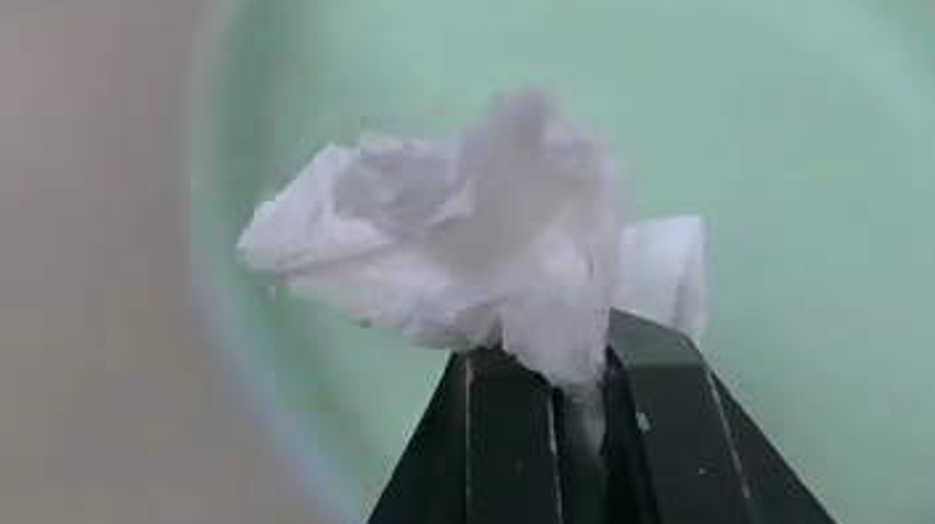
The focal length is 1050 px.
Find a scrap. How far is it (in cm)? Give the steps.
Location: (462, 228)
Edges: (442, 348), (546, 96)
Apparent size = √((546 − 442)² + (348 − 96)²) = 273 px
True size ≈ 2.3 cm
Distance = focal length × true size ÷ apparent size = 1050 × 2.3 ÷ 273 = 8.8 cm
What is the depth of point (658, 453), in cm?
7.0
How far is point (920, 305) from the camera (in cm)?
23.7
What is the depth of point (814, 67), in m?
0.26
